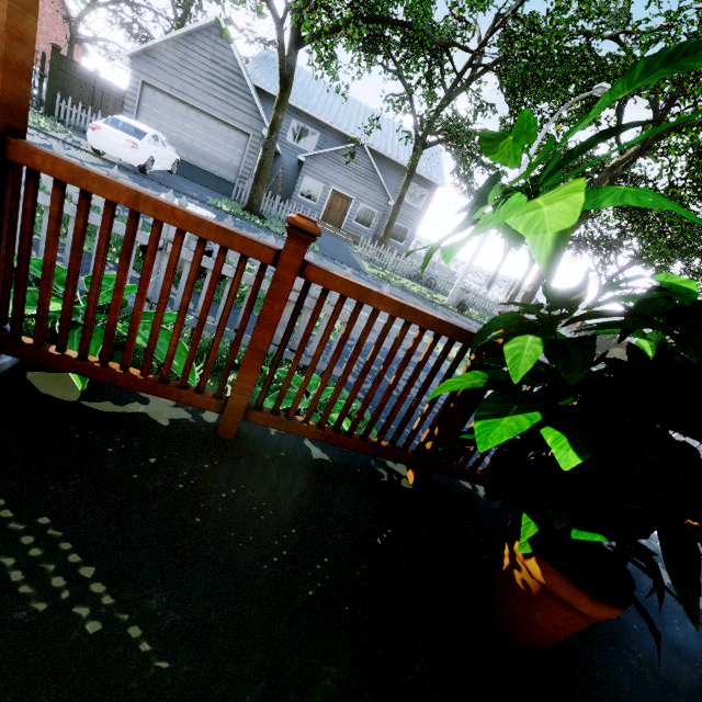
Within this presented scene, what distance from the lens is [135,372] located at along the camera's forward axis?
5.15 feet

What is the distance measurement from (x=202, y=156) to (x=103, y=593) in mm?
20623

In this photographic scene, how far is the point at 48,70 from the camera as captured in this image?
1393 cm

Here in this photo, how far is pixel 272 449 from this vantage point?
178 cm

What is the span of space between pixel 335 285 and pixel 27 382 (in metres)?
1.38

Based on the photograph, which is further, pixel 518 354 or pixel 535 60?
pixel 535 60

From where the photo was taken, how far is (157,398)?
5.75 ft

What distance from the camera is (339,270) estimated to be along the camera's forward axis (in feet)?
39.9

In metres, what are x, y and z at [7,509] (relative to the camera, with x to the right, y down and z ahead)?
(-1.03, 0.48, 1.05)

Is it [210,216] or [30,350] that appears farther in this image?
[210,216]

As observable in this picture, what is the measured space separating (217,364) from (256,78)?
26480 millimetres

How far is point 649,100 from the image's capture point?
14.7m

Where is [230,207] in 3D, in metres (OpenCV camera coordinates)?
(-4.74, -5.65, 13.86)

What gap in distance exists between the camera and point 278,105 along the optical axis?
13.2 meters

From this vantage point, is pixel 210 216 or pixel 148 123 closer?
pixel 210 216

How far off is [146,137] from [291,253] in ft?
47.6

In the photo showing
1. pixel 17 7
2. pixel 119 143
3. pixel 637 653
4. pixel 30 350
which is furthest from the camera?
pixel 119 143

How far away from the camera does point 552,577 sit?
1169 millimetres

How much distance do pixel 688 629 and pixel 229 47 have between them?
21.9 meters

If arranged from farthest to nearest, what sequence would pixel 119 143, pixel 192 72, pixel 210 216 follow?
1. pixel 192 72
2. pixel 119 143
3. pixel 210 216

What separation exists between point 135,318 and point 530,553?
1756 mm

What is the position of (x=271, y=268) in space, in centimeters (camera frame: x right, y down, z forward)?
(-184, -192, 813)

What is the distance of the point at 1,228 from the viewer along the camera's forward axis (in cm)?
127
